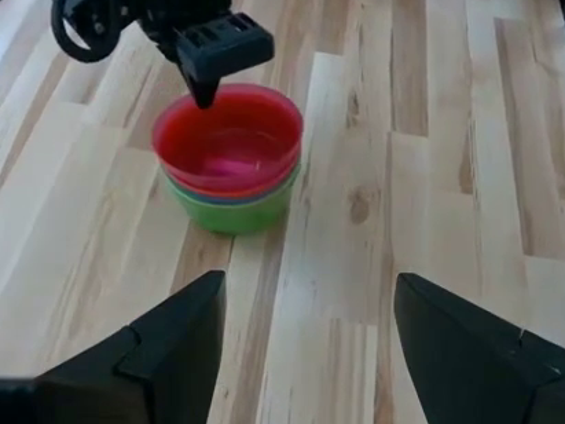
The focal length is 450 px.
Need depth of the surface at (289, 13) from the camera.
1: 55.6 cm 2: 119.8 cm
1

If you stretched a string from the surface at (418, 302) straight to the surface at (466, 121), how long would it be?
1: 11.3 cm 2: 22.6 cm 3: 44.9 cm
3

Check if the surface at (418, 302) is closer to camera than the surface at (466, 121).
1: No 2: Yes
2

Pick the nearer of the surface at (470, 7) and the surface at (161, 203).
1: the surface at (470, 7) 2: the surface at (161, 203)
2

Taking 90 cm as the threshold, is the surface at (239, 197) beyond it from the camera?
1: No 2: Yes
1

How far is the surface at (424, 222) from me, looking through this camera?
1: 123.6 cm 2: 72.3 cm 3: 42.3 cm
3

